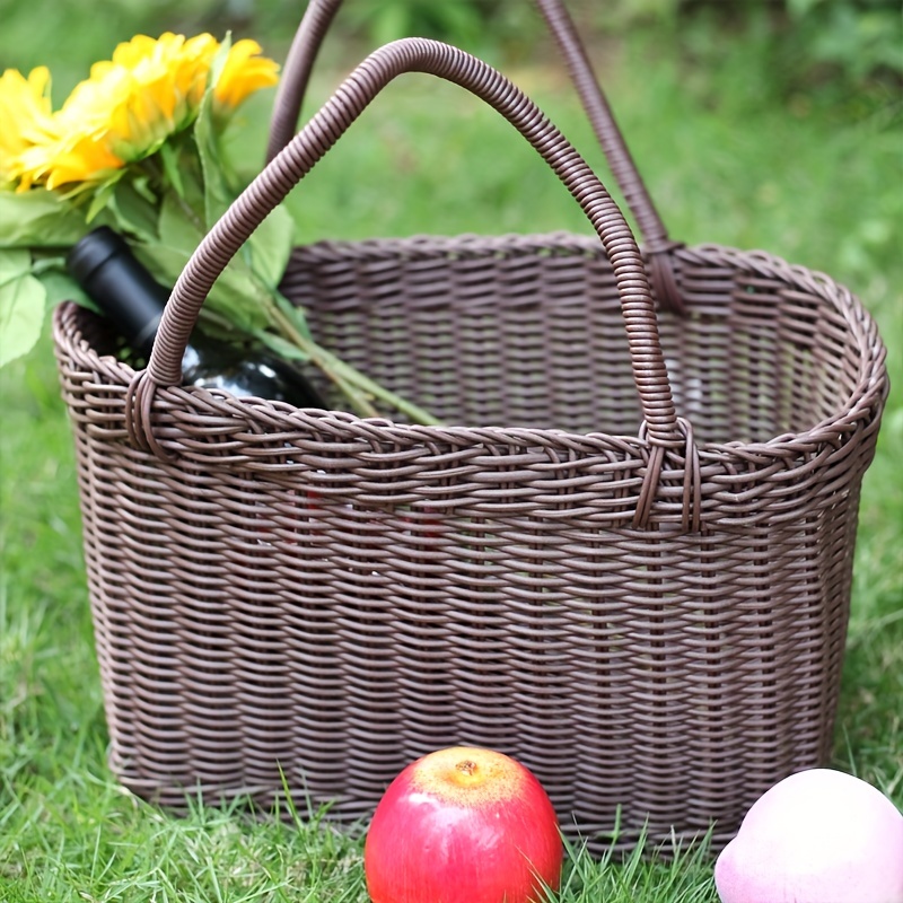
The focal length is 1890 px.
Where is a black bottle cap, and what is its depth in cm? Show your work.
Location: (119, 286)
Endpoints: (85, 236), (154, 338)
Apparent size = sqrt((154 - 85)**2 + (338 - 236)**2) = 123 px
Physical size ~ 5.9 cm
Depth = focal length * physical size / apparent size = 1890 * 5.9 / 123 = 90.7 cm
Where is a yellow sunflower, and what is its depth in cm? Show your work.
Location: (138, 105)
Endpoints: (18, 173), (255, 44)
Apparent size = sqrt((255 - 18)**2 + (173 - 44)**2) = 270 px
Physical size ~ 12.9 cm
Depth = focal length * physical size / apparent size = 1890 * 12.9 / 270 = 90.3 cm
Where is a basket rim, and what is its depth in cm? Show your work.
Location: (523, 434)
Endpoints: (60, 343), (884, 349)
Apparent size = sqrt((884 - 60)**2 + (349 - 343)**2) = 824 px
Physical size ~ 36.6 cm
Depth = focal length * physical size / apparent size = 1890 * 36.6 / 824 = 83.9 cm
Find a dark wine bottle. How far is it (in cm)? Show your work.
Location: (146, 314)
Endpoints: (71, 253), (324, 406)
Apparent size = sqrt((324 - 71)**2 + (406 - 253)**2) = 296 px
Physical size ~ 14.3 cm
Depth = focal length * physical size / apparent size = 1890 * 14.3 / 296 = 91.3 cm
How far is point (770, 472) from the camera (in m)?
0.80
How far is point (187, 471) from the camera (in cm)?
84.5
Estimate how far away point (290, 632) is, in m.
0.86
